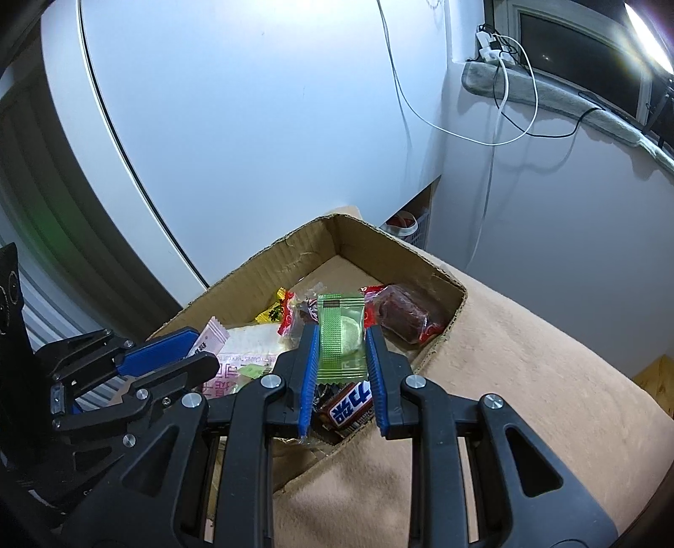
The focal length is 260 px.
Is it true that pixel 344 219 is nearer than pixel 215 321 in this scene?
No

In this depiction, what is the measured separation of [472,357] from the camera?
0.666ft

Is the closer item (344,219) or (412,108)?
(344,219)

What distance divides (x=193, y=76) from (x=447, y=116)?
55.6cm

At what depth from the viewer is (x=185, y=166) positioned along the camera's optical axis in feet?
0.67

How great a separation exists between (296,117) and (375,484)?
372 mm

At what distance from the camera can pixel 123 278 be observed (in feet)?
0.96

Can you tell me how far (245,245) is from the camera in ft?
1.01

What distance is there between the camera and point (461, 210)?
661mm

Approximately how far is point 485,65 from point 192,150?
1.866 feet

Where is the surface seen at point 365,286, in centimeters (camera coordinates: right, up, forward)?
(2.7, -2.0, 26.8)

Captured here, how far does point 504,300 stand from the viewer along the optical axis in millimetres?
234

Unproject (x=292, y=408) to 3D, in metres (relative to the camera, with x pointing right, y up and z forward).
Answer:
(-0.014, -0.043, 0.070)

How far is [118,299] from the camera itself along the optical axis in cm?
29.8

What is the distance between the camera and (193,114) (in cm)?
18.1

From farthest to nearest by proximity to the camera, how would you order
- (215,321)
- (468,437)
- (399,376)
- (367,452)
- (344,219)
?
(344,219)
(367,452)
(215,321)
(399,376)
(468,437)

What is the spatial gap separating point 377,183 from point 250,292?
313mm

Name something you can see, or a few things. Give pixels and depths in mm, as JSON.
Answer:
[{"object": "pink packet", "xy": [211, 337], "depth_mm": 134}, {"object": "dark red packet", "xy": [407, 316], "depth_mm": 201}, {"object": "box", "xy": [295, 249], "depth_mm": 261}, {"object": "green snack packet", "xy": [340, 337], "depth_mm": 120}, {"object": "chocolate bar", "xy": [350, 405], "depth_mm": 164}]
